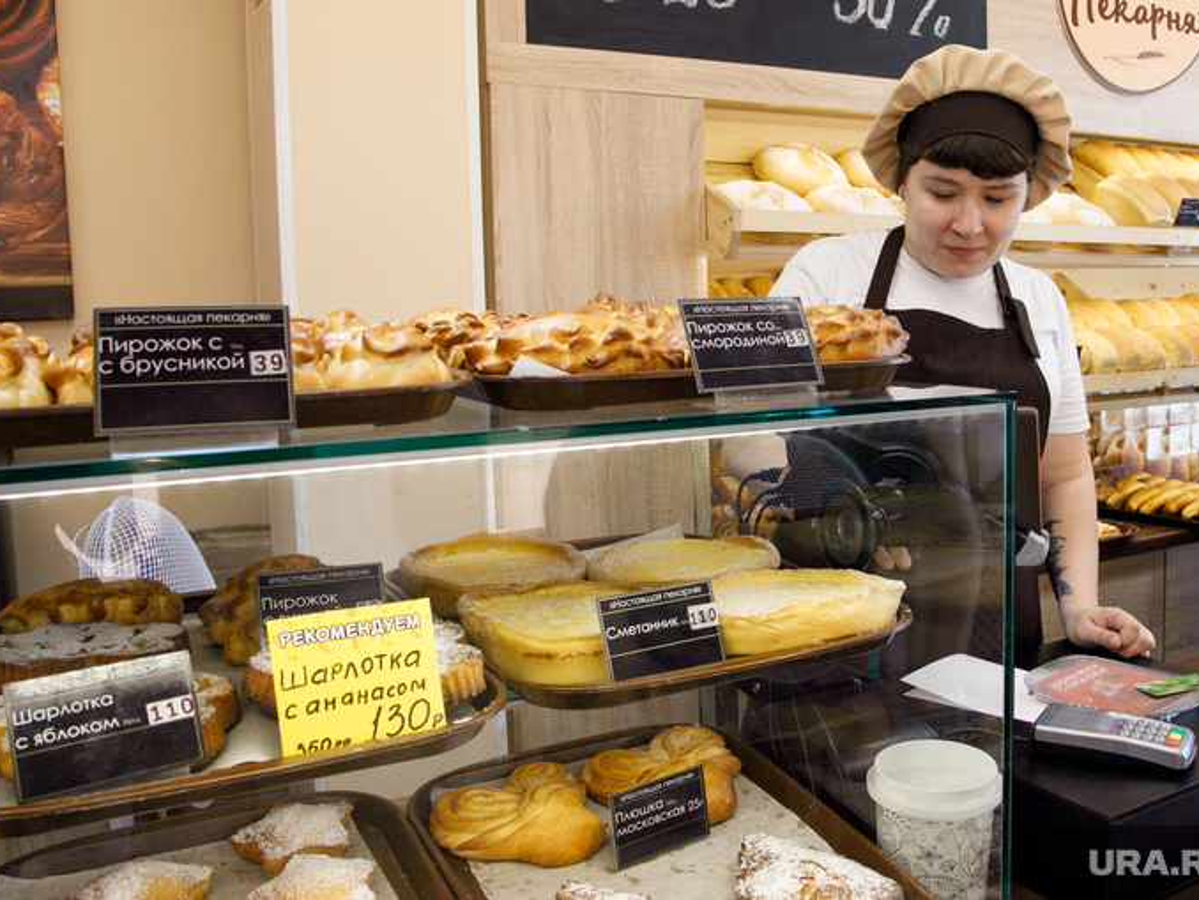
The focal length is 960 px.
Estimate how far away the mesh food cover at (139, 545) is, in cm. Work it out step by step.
Opposite edges: (79, 561), (215, 586)
Real size ≈ 14.5 cm
Size in pixels = √((215 - 79)² + (586 - 561)²) = 138 px
Depth = focal length × real size / size in pixels = 960 × 14.5 / 138 = 100.9 cm
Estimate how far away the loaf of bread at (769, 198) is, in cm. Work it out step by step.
Opposite edges: (715, 185), (812, 209)
Real size ≈ 27.6 cm
Size in pixels = √((812 - 715)² + (209 - 185)²) = 100 px
Depth = focal length × real size / size in pixels = 960 × 27.6 / 100 = 265.0 cm
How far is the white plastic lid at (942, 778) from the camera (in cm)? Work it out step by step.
Opposite edges: (866, 778), (1001, 778)
Real size ≈ 15.5 cm
Size in pixels = 1001 - 866 = 135 px
Depth = focal length × real size / size in pixels = 960 × 15.5 / 135 = 110.2 cm
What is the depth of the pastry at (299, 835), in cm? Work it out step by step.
Opposite edges: (231, 843), (353, 806)
Real size ≈ 13.9 cm
Size in pixels = √((353 - 231)² + (843 - 806)²) = 127 px
Depth = focal length × real size / size in pixels = 960 × 13.9 / 127 = 105.1 cm
